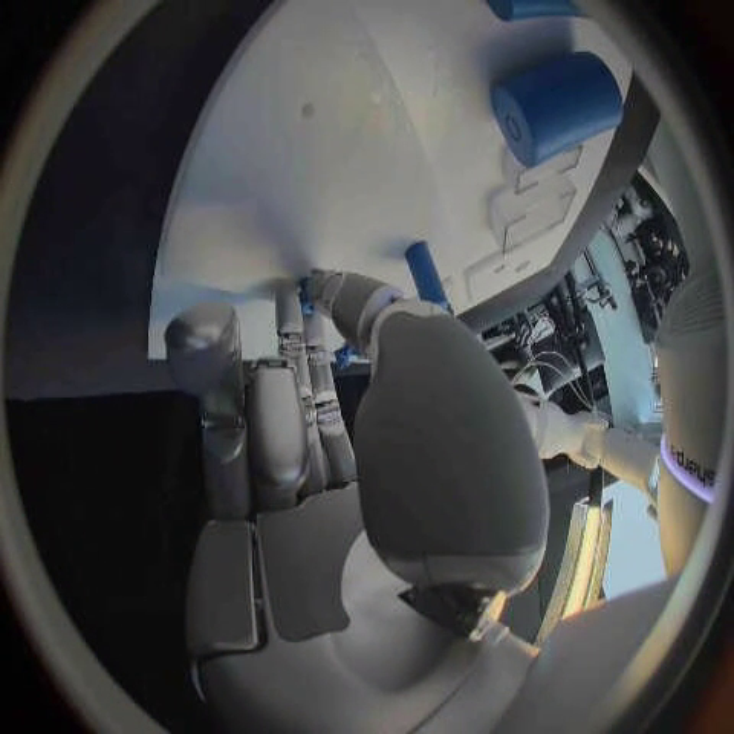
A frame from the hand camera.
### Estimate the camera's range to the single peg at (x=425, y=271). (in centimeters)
approx. 11.6 cm

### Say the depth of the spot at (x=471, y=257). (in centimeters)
approx. 17.4 cm

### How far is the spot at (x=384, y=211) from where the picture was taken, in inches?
approx. 3.8 in

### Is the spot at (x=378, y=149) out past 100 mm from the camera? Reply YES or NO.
NO

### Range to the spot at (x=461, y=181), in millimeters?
approx. 94 mm

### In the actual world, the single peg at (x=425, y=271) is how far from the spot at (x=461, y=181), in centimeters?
approx. 5.1 cm

